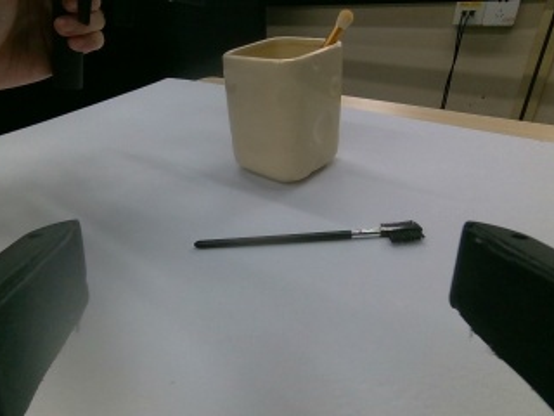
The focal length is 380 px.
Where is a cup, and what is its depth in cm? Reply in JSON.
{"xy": [283, 73], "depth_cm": 28.1}
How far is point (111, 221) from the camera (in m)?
0.324
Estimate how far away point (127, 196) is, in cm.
35.5
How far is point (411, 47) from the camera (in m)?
1.348
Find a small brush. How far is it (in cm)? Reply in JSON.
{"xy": [402, 231], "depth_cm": 26.3}
